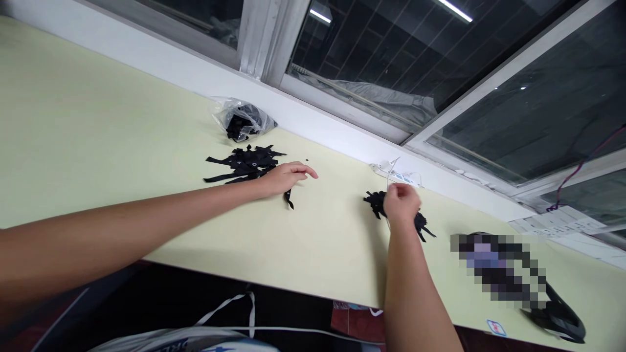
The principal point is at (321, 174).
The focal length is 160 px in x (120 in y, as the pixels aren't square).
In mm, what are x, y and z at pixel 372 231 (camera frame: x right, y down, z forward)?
(124, 184, 380)

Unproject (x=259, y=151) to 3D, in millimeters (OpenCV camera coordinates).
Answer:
(-173, -83, 436)

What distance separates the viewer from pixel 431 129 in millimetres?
653

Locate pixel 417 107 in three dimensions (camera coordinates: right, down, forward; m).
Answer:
(0.475, -0.439, 0.774)

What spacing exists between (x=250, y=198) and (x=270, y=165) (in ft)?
0.575

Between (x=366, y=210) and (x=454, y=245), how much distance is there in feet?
1.158

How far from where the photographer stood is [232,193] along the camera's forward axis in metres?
0.235

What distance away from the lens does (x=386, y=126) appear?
0.712 meters

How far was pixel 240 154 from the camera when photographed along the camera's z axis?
0.389m

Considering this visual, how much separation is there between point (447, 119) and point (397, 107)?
300mm

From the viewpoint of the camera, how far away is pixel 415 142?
0.706 metres

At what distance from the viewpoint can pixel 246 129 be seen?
41.3cm

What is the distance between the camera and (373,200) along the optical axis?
49.4 centimetres

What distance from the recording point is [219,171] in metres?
0.332

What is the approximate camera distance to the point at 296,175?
0.993 ft

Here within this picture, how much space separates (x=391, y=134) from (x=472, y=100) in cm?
28.7

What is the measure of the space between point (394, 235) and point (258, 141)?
1.574ft

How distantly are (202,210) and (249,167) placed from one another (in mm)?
183
